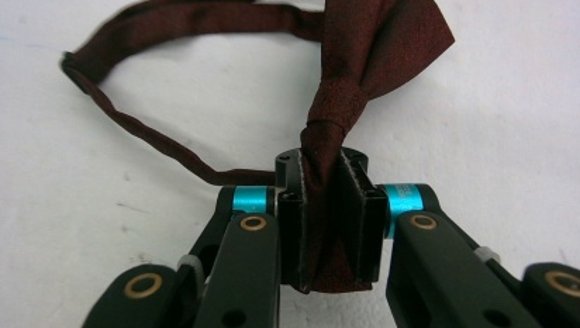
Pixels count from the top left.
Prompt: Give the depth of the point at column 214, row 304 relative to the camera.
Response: 4.6 centimeters

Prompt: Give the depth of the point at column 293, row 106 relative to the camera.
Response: 13.5 centimeters

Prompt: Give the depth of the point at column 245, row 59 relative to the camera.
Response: 14.2 centimeters

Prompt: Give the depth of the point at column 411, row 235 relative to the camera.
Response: 6.2 centimeters

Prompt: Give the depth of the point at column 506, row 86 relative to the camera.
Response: 13.5 centimeters

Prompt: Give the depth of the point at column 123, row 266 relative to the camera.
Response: 12.0 centimeters

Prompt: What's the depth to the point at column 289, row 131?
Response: 13.2 centimeters

